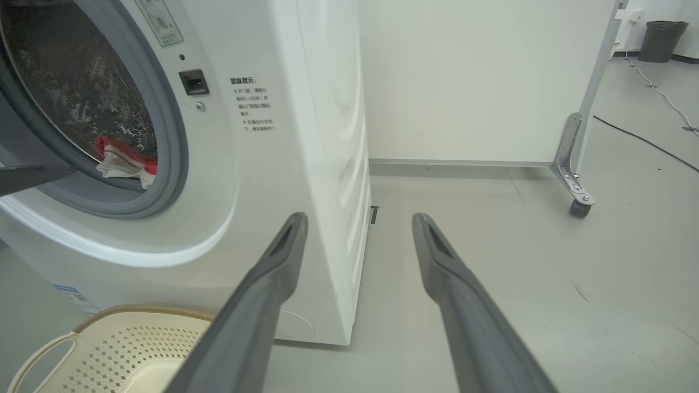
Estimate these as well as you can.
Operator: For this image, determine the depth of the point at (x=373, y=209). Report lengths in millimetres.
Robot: 816 mm
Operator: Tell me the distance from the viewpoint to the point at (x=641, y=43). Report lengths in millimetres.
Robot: 2238 mm
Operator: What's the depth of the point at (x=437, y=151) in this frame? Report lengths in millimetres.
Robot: 827 mm
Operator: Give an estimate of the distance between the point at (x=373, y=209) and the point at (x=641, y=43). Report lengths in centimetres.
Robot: 331.1 cm
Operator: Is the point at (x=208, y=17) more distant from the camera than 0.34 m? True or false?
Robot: false
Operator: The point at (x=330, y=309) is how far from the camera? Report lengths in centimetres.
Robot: 40.6 cm
